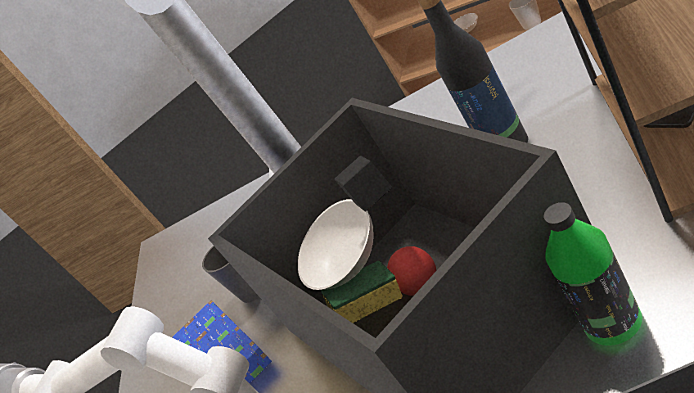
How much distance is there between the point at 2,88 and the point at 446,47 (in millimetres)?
1593

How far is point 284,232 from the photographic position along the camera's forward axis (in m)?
1.17

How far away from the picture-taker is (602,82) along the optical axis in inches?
49.81

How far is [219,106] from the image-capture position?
1166 mm

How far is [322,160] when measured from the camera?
1179 millimetres

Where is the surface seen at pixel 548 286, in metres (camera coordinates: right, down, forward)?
(0.235, 0.105, 0.930)

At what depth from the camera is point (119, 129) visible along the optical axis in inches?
152.87

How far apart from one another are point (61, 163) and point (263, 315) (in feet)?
4.56

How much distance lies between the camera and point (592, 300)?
0.88 metres

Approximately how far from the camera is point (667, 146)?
109.4 cm

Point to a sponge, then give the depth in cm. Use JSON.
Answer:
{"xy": [363, 293], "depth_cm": 107.6}

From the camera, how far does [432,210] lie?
1.26 metres

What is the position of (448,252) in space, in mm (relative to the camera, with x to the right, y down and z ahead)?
(149, 83, 1180)

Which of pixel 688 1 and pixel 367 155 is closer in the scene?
pixel 688 1

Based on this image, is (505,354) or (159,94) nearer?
(505,354)

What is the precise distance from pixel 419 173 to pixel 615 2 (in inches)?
16.85

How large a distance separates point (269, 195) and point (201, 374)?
277 mm

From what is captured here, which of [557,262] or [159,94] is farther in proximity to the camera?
[159,94]
